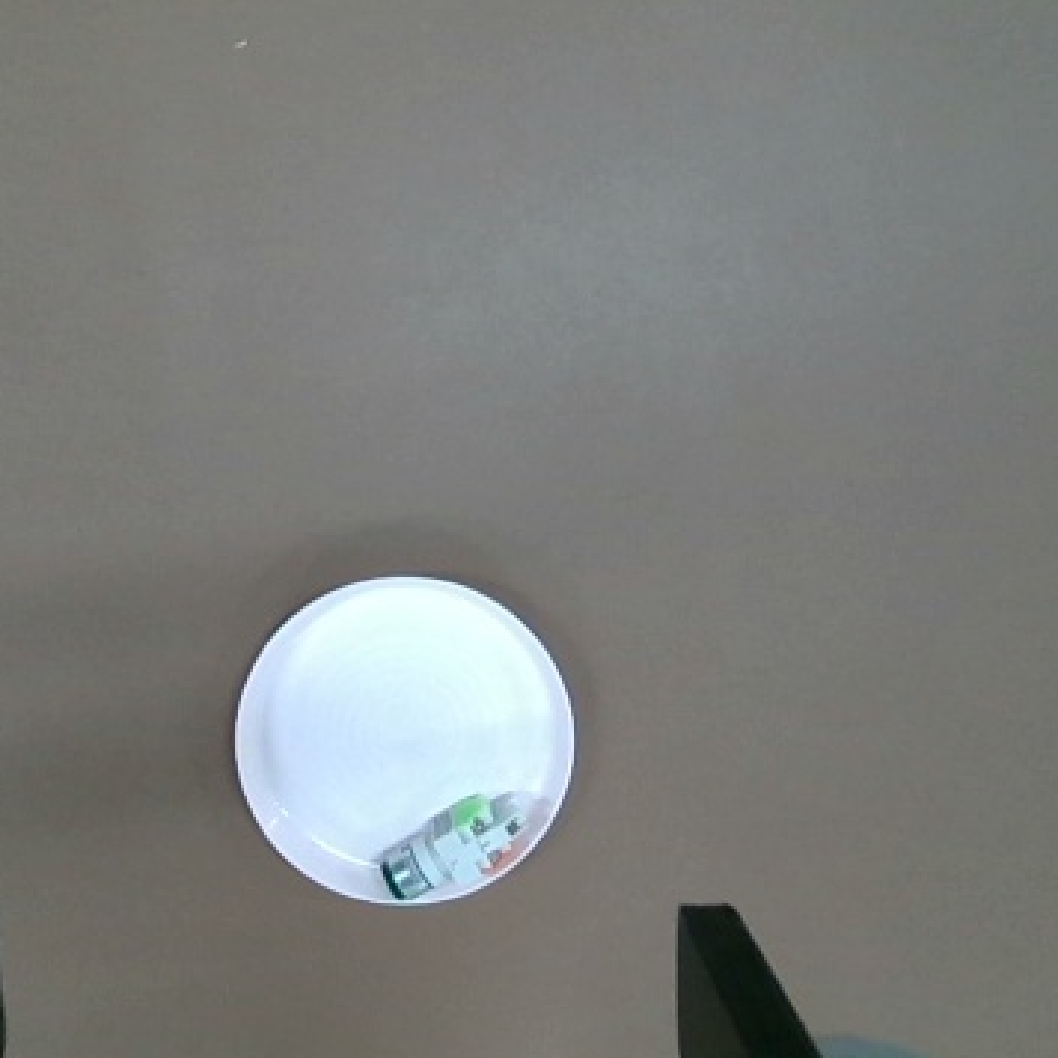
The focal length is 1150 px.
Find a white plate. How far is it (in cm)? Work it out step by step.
Position in the image: (349, 717)
Endpoints: (236, 741), (575, 741)
Size in pixels = 575 - 236 = 339 px
Real size ≈ 18.6 cm
Depth = focal length * real size / size in pixels = 1150 * 18.6 / 339 = 63.1 cm
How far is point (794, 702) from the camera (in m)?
0.642
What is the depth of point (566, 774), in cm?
63.5
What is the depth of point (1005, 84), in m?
0.607
